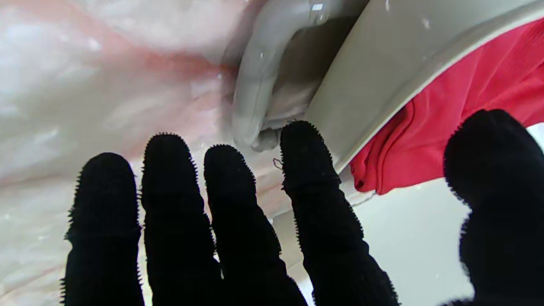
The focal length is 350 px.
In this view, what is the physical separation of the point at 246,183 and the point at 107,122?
0.096m

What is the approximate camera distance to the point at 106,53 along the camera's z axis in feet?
0.455

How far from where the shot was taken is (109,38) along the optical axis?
5.27 inches

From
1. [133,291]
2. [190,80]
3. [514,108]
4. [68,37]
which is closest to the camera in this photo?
[133,291]

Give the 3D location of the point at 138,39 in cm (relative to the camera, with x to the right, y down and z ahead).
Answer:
(-5.3, -4.5, 14.0)

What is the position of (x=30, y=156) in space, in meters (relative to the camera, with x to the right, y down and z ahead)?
(-0.118, 0.002, 0.170)

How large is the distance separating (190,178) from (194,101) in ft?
0.303

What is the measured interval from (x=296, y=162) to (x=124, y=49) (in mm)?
84

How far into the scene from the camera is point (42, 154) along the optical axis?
173 mm

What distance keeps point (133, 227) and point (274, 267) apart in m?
0.043

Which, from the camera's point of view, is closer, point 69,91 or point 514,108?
point 69,91

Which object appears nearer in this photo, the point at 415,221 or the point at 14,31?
the point at 14,31

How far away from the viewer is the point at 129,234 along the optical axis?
0.327ft

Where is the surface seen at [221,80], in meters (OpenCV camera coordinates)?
(-0.027, -0.038, 0.187)

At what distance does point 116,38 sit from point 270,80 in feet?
0.245

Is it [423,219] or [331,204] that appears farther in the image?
[423,219]

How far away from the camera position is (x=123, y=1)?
0.123 m

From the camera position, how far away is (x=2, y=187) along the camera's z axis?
182 mm

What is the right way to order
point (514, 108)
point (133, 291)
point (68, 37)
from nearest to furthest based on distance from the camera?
point (133, 291) < point (68, 37) < point (514, 108)

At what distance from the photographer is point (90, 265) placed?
0.299 feet

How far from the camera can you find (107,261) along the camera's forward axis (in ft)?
0.303

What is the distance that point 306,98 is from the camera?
0.776 ft

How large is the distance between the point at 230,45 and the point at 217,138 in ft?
0.285
